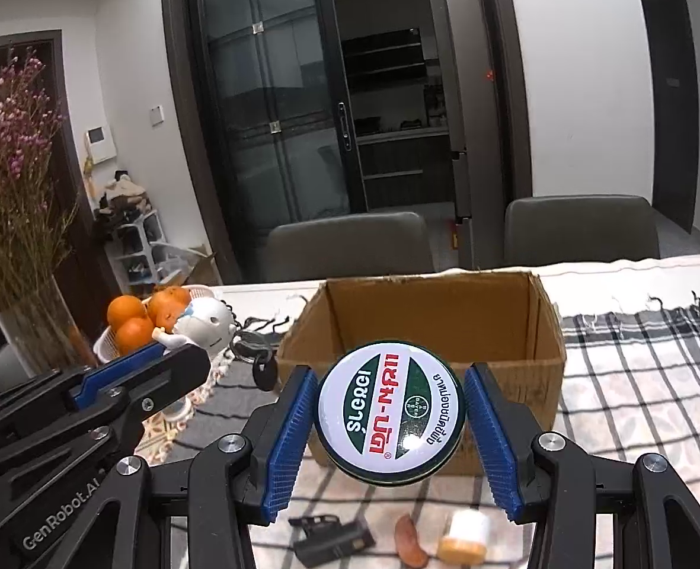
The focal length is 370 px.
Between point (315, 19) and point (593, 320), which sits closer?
point (593, 320)

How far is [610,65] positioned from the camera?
3.172 feet

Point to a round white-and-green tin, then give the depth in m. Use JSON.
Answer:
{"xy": [392, 419], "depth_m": 0.103}

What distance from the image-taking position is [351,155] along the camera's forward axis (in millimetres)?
1528

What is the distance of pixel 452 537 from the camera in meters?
0.23

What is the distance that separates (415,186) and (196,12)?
8.224 feet

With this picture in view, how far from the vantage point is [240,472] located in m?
0.07

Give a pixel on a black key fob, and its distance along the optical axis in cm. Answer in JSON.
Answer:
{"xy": [333, 541], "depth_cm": 25.4}

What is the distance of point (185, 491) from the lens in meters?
0.07

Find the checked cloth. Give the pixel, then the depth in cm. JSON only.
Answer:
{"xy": [681, 403], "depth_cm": 27.7}

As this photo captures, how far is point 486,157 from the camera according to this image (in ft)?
4.97

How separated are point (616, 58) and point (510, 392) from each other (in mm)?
1511

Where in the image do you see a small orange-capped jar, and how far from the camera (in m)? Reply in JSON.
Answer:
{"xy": [467, 534], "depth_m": 0.223}

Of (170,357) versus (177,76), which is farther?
(177,76)

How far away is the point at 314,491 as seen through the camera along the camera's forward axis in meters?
0.33

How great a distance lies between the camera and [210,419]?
450 millimetres

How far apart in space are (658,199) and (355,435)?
12.341 ft

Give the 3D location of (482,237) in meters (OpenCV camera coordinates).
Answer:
(0.649, -0.230, 1.710)

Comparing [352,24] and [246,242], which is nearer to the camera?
[246,242]

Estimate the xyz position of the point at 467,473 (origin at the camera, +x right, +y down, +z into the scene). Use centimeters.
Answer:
(10.8, 18.2, 30.3)

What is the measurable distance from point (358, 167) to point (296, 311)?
1.05 meters
